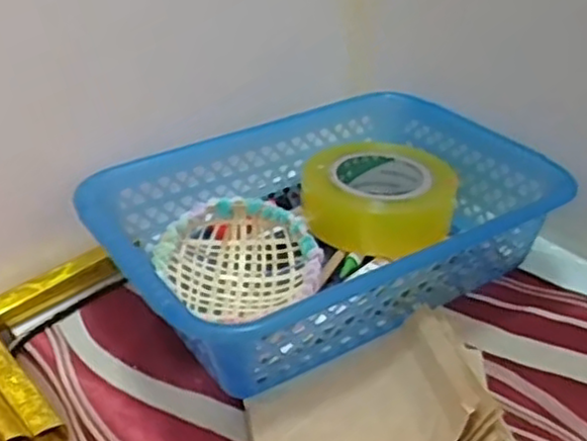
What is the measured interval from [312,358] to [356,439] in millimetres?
71

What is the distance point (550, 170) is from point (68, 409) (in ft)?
1.290

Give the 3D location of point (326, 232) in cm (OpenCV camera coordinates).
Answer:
(2.8, 1.0, 60.8)

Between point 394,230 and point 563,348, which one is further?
point 394,230

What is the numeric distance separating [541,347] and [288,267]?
19.5 cm

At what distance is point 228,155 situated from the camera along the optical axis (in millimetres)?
616

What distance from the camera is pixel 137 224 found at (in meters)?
0.588

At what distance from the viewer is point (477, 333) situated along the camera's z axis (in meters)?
0.520

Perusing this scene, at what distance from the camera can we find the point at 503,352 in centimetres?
50.7

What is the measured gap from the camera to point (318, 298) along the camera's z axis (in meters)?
0.446

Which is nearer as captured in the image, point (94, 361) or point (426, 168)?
point (94, 361)

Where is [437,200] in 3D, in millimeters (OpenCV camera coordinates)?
(117, -16, 582)

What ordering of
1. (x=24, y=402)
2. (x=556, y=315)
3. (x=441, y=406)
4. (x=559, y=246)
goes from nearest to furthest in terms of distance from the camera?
1. (x=441, y=406)
2. (x=24, y=402)
3. (x=556, y=315)
4. (x=559, y=246)

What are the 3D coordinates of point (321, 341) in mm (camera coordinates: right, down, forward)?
(18, 78, 465)

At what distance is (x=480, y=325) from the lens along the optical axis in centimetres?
52.8

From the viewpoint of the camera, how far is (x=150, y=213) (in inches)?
23.32

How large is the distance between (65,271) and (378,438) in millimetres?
283

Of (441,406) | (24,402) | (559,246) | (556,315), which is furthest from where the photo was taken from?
(559,246)

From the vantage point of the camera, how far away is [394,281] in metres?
0.480

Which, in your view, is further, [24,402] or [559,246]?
[559,246]

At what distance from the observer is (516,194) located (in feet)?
1.920

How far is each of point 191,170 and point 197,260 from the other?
83 mm

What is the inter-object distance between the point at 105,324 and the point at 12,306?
7.2cm
